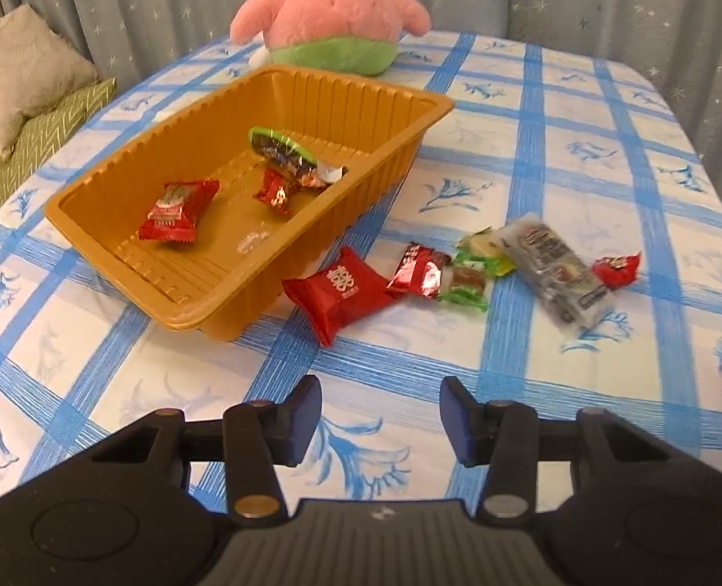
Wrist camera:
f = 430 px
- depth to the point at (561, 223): 30.3 cm
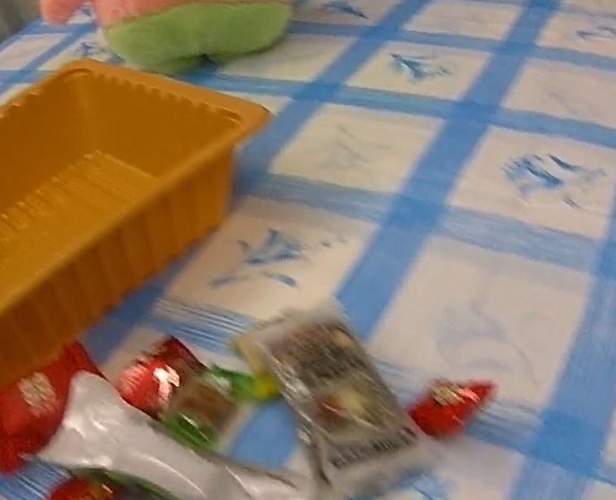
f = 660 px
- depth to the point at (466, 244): 34.5 cm
